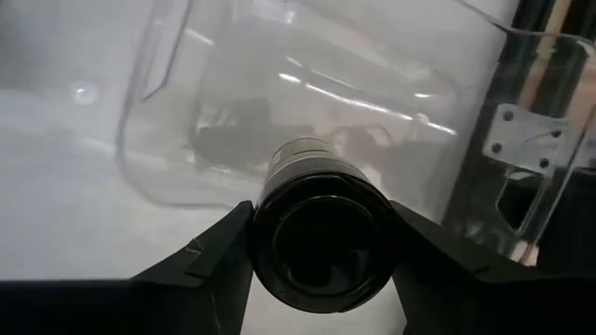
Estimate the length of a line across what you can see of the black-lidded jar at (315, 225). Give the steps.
Real size ≈ 4.4 cm
Edge pixels: (257, 207), (396, 252)
Apparent size = sqrt((396 - 257)^2 + (252 - 207)^2) = 146 px
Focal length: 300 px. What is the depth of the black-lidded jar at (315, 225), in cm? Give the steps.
Depth = focal length * real size / apparent size = 300 * 4.4 / 146 = 9.0 cm
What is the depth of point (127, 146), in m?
0.251
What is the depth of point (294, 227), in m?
0.092
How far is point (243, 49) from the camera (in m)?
0.252
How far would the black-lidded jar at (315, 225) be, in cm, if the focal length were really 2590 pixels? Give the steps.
Depth = focal length * real size / apparent size = 2590 * 4.4 / 146 = 78.1 cm
